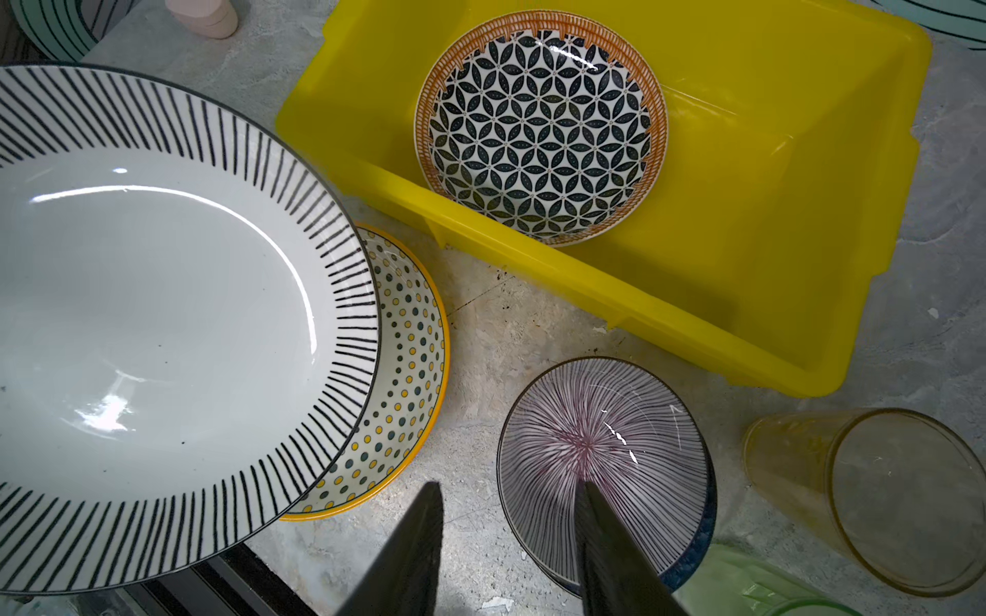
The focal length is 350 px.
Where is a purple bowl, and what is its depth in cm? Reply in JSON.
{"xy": [597, 437], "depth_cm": 23.2}
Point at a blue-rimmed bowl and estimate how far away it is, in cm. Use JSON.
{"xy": [705, 527], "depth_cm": 18.2}
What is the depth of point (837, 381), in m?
0.183
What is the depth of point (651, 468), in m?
0.217
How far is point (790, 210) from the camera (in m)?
0.275
